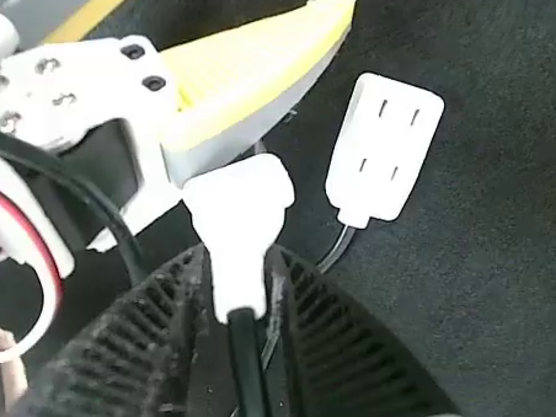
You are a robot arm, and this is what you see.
how far is it the socket located at (386,149) to the black table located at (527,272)
In millimeters, please. Answer: Measured point to point, the socket and the black table are 90 millimetres apart.
Estimate the physical length of the socket from the picture. In millimeters, please. Answer: At full length, the socket measures close to 56 millimetres.
distance camera the black table
In millimeters, please. Answer: The depth of the black table is 235 millimetres.
gripper aperture needed for the socket (millimeters)? Answer: Edge to edge, the socket spans 32 millimetres.
